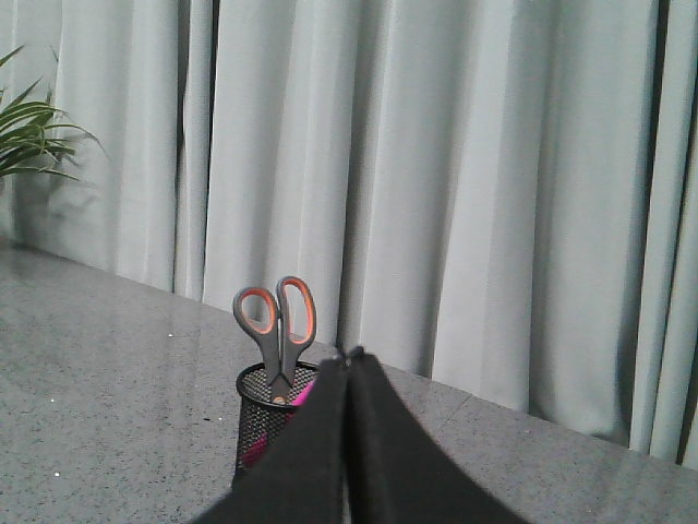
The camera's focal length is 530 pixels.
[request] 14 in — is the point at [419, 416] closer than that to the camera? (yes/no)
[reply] No.
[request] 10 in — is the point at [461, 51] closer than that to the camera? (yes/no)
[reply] No.
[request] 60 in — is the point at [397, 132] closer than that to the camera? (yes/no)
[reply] Yes.
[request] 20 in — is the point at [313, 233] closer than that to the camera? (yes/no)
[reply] No.
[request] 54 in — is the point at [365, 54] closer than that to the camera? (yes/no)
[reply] Yes.
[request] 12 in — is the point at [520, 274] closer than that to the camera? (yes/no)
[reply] No.
